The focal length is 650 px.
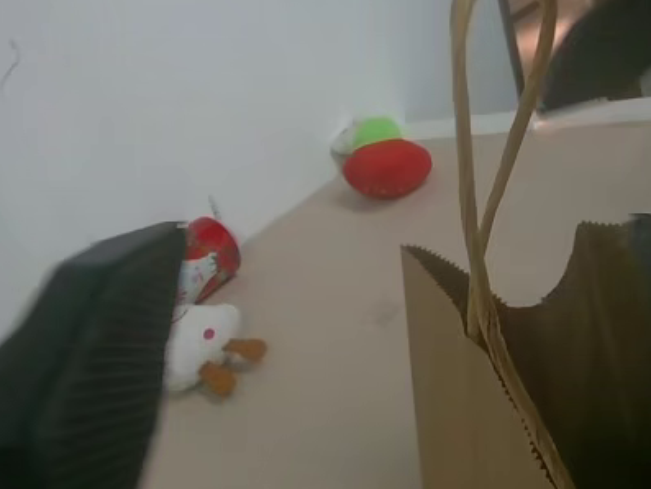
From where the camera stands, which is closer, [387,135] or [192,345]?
[192,345]

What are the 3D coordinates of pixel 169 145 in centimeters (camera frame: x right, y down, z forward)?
(-15.7, -10.1, 66.1)

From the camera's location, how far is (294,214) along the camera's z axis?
0.771m

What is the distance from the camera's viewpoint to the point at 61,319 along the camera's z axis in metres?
0.071

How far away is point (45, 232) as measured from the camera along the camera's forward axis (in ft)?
1.849

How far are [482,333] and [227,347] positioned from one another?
1.133ft

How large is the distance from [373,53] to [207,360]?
57.1 centimetres

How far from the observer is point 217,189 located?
0.703 metres

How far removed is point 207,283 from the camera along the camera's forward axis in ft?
1.994

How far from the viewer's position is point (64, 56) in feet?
1.915

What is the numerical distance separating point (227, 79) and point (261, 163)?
0.101m

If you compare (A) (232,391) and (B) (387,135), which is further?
(B) (387,135)

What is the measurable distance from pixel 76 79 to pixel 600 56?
20.40 inches

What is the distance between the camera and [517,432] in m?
0.147

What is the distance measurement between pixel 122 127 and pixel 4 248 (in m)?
0.159

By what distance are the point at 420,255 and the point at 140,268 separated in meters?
0.140

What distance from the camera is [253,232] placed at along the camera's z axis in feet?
2.426

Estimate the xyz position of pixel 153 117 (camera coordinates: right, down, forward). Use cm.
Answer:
(-17.1, -12.7, 64.8)

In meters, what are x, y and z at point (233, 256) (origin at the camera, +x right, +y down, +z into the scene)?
(-0.088, 0.011, 0.636)

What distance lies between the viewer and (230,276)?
0.637 meters

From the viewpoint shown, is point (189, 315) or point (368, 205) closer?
point (189, 315)
